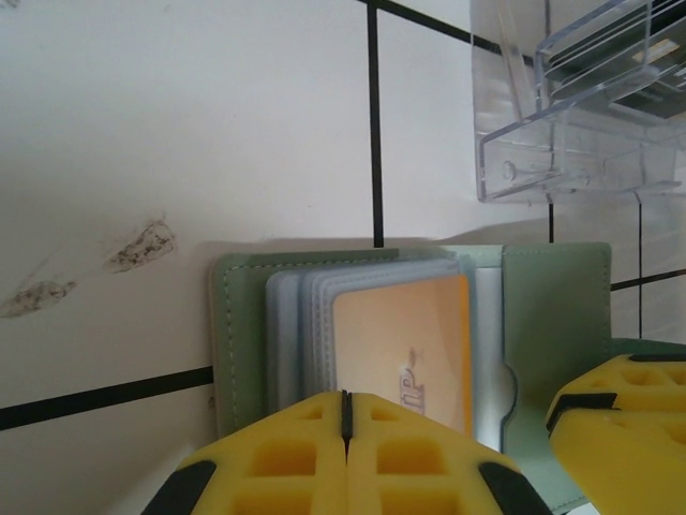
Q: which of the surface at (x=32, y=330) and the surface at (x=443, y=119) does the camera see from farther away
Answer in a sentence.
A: The surface at (x=443, y=119) is more distant.
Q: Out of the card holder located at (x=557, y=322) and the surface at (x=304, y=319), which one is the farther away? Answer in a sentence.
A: The card holder located at (x=557, y=322) is further.
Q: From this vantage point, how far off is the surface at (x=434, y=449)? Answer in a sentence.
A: It's roughly 0.070 m from the lens.
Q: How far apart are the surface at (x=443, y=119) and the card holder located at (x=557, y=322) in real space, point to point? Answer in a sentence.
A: That's roughly 0.086 m.
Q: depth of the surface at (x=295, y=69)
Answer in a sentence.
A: I'd say 0.108 m.
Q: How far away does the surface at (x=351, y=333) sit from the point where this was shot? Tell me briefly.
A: Around 0.102 m.
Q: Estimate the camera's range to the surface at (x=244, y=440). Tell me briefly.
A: Around 0.070 m.
